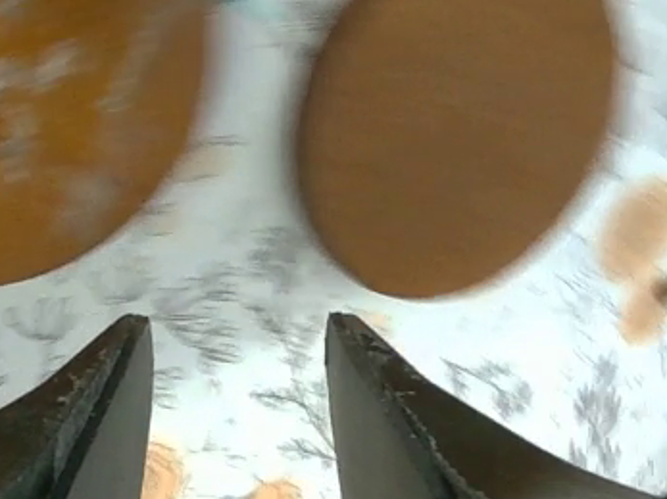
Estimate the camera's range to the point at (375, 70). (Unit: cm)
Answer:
21.6 centimeters
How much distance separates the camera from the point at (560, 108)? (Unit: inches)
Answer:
10.0 inches
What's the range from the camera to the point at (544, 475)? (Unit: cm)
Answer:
7.9 centimeters
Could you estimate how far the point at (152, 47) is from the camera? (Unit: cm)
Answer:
18.4 centimeters
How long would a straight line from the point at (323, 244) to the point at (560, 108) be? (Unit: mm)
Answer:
82 millimeters
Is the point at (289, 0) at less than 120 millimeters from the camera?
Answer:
no
